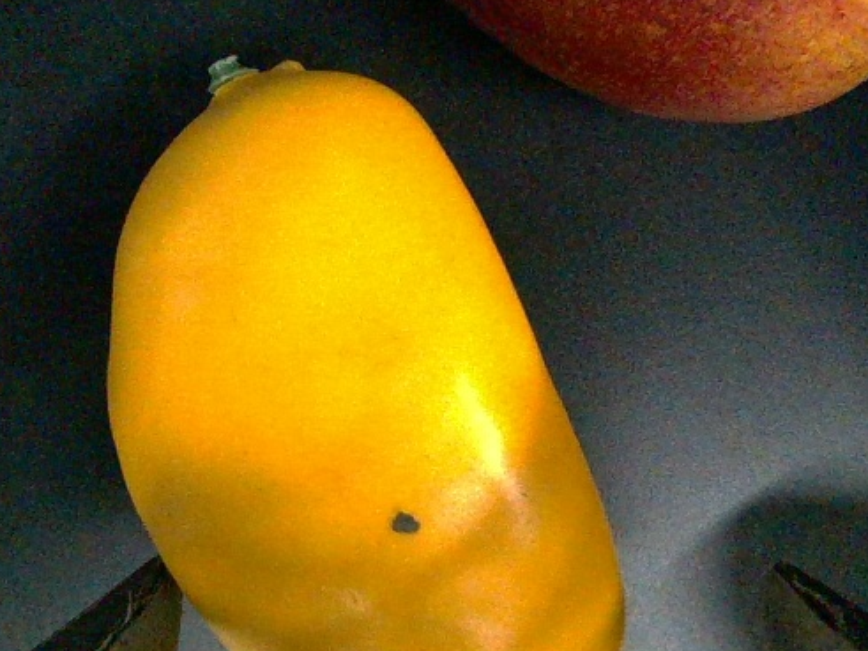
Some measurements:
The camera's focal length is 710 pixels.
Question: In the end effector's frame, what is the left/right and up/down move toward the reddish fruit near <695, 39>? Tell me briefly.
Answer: Shift 0.028m right and 0.068m up.

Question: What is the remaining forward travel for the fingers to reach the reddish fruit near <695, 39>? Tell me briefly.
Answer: 0.025m from the fingertips.

